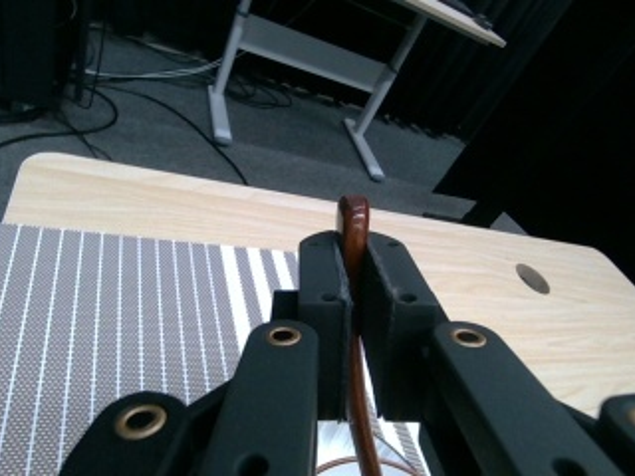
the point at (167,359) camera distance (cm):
26.7
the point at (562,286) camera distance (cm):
56.0
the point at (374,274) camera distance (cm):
9.1
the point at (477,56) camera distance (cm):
246.3
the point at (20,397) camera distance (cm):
21.9
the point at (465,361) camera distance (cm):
6.4
